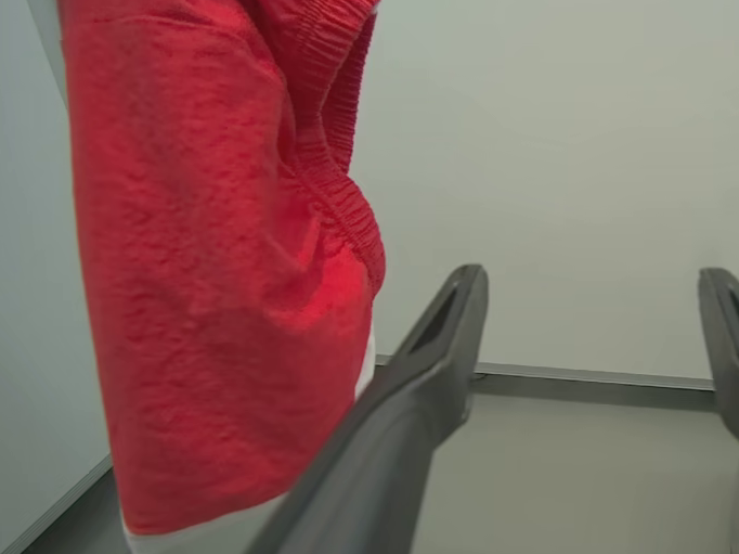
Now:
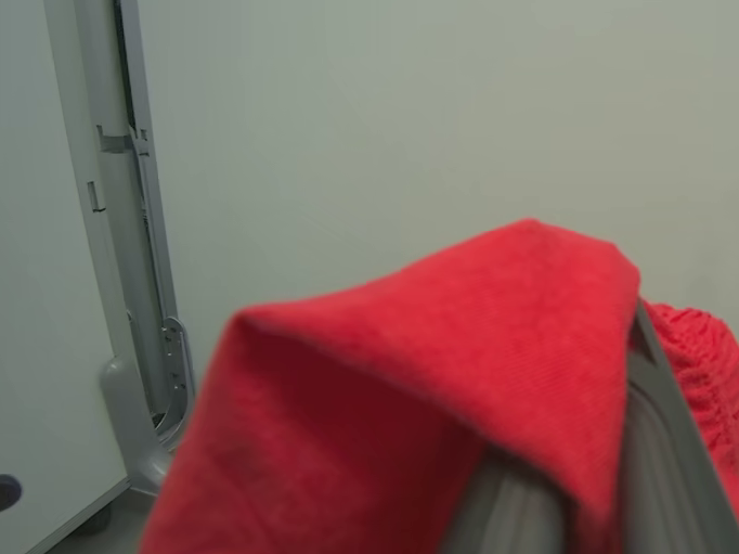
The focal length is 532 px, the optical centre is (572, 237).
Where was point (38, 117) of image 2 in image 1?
[23, 58]
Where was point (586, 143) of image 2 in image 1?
[556, 20]
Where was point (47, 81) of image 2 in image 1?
[25, 21]
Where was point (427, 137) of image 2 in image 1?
[402, 35]
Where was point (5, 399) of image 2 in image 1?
[46, 331]
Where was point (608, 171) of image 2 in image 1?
[581, 46]
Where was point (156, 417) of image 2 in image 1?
hidden
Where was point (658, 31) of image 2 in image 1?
out of view
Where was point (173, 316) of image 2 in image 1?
hidden
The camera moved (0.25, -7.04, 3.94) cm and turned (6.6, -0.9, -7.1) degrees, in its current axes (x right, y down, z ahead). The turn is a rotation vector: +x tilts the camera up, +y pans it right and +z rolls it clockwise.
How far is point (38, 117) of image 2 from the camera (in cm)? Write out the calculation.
In image 1: (23, 58)
Lens distortion: too large to triangulate
Depth by eye ~ 50.3 cm
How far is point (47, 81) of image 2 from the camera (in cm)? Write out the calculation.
In image 1: (25, 21)
Lens distortion: too large to triangulate
Depth by eye ~ 50.5 cm
